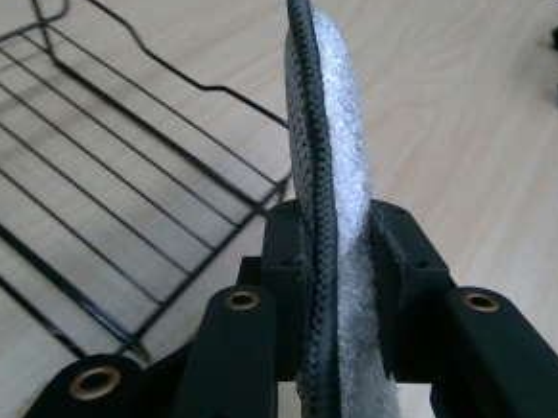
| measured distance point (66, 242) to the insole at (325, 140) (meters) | 0.187 |
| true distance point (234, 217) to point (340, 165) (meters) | 0.160 |
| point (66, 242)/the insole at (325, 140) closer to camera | insole at (325, 140) |
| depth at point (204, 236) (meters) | 0.246 |
